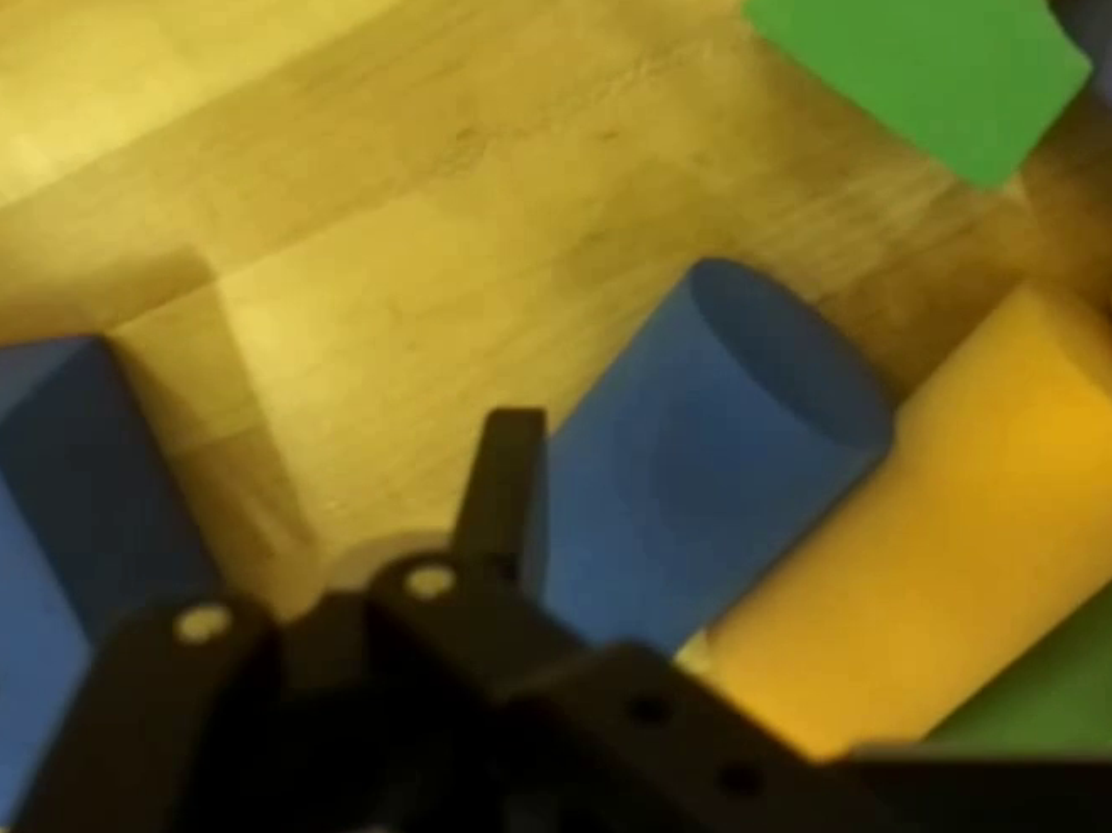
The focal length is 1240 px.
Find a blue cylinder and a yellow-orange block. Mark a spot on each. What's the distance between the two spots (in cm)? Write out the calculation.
Blue cylinder: at (722, 435), depth ≈ 16.8 cm
Yellow-orange block: at (1023, 494), depth ≈ 16.3 cm
Offset in the image plane ≈ 4.0 cm
Depth offset = 16.8 - 16.3 = 0.5 cm
Distance = √(offset in the image plane² + depth offset²) = √(4.0² + 0.5²) = 4.0 cm
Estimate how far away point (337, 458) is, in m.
0.226
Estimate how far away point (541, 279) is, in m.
0.206
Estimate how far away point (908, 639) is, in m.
0.170
